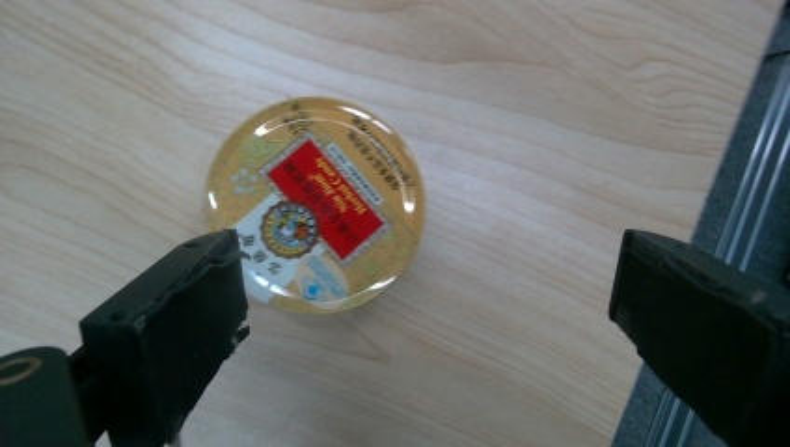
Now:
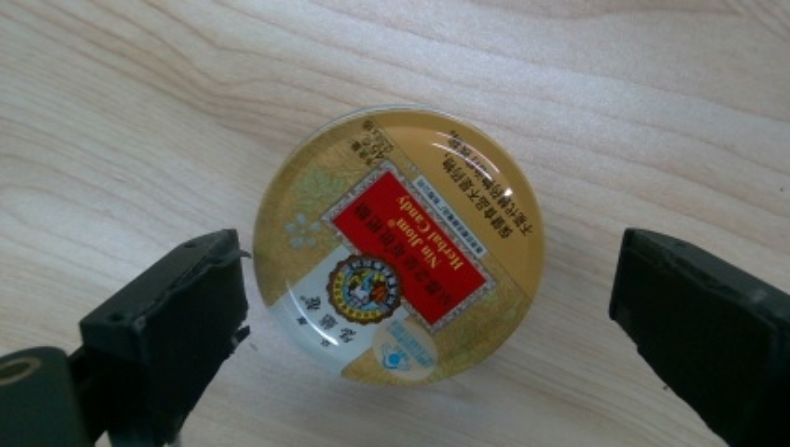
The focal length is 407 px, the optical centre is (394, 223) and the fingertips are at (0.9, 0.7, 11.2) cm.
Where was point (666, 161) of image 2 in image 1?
[521, 160]
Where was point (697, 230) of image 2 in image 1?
[552, 212]
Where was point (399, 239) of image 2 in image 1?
[317, 189]
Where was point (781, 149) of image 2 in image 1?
[599, 155]
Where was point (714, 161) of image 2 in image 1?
[556, 161]
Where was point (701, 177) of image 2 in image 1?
[548, 172]
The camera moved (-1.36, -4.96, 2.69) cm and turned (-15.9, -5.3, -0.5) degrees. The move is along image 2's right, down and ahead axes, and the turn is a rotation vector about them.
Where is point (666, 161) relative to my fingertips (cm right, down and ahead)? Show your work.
In image 1: (521, 160)
Lens distortion: small
With the camera's turn undone = (521, 160) rotated by (15.9, 5.3, 0.5) degrees = (579, 32)
Shift in y = 32 - 161 = -129 px
Pixels from centre = 32 - 223 = -191 px
Depth = (focal length * move down - pixels from centre * move ahead) / shift = (407 * (-4.96) - (-191) * 2.69) / (-129) = (-2018.72 - (-513.79)) / (-129) = -1504.93 / (-129) = 11.7 cm
Right of the camera = (x - centre x) * depth / focal length = (666 - 394) * 11.7 / 407 = 7.8 cm
Down from the camera = (y - centre y) * depth / focal length = (161 - 223) * 11.7 / 407 = -1.8 cm
Offset = (right, down, depth) - fingertips = (7.8, -1.8, 11.7) - (0.9, 0.7, 11.2) = (6.9, -2.5, 0.5) cm
Between the fingers? no
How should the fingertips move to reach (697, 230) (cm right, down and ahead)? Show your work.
In image 1: (552, 212)
Lens distortion: small
With the camera's turn undone = (552, 212) rotated by (15.9, 5.3, 0.5) degrees = (607, 94)
Shift in y = 94 - 230 = -136 px
Pixels from centre = 94 - 223 = -129 px
Depth = (focal length * move down - pixels from centre * move ahead) / shift = (407 * (-4.96) - (-129) * 2.69) / (-136) = (-2018.72 - (-347.01)) / (-136) = -1671.71 / (-136) = 12.3 cm
Right of the camera = (x - centre x) * depth / focal length = (697 - 394) * 12.3 / 407 = 9.2 cm
Down from the camera = (y - centre y) * depth / focal length = (230 - 223) * 12.3 / 407 = 0.2 cm
Offset = (right, down, depth) - fingertips = (9.2, 0.2, 12.3) - (0.9, 0.7, 11.2) = (8.3, -0.5, 1.1) cm
Between the fingers? no
